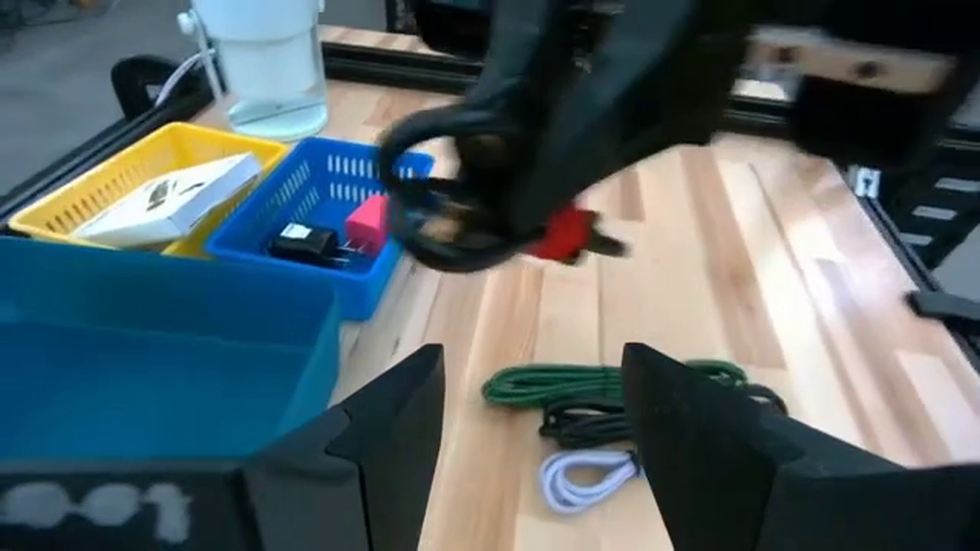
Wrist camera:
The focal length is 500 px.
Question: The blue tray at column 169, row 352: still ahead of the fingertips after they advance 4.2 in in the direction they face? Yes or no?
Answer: yes

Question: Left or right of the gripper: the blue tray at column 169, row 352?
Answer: left

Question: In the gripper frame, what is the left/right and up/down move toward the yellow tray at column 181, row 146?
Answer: 10.9 in left and 0.8 in up

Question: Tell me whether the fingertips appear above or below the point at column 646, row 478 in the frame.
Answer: above

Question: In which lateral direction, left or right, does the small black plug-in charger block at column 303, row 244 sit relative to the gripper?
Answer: left

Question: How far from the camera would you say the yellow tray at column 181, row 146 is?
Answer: 16.5 in

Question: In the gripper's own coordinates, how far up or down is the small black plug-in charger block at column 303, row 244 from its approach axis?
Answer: 1.6 in down

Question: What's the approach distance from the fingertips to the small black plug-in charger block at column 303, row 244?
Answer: 9.5 in

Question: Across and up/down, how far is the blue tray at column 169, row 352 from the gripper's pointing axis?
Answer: 8.6 in left and 3.8 in down

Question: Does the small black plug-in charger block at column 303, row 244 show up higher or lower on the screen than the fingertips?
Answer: higher

